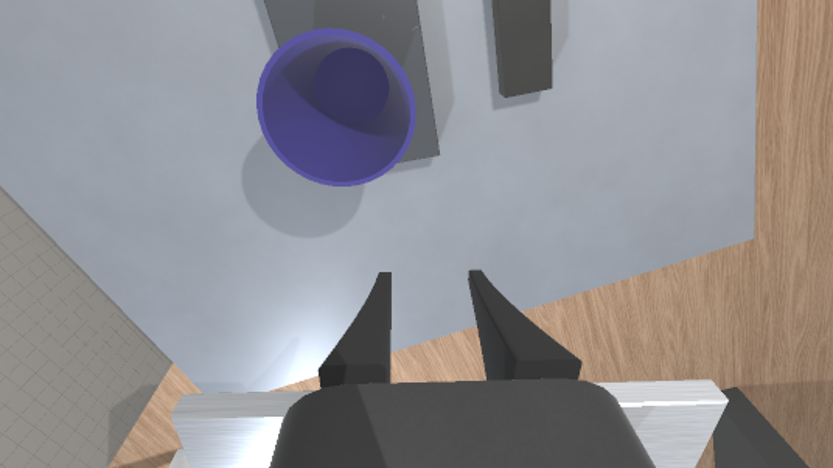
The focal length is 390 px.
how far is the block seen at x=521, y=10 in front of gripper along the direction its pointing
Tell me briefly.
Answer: The block seen at x=521, y=10: 17.2 cm.
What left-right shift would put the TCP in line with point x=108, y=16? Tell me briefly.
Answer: Roughly 21.1 cm left for point x=108, y=16.
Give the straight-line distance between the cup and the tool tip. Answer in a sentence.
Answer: Distance is 17.7 cm.
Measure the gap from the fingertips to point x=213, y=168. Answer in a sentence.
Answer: That's about 25.5 cm.
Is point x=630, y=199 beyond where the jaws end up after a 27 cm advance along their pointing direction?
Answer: No.
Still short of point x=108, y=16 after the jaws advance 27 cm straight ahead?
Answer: No.
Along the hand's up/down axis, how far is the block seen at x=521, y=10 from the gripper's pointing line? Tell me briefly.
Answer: Looks like 8.8 cm up.
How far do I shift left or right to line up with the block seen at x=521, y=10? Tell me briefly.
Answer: About 7.2 cm right, I think.
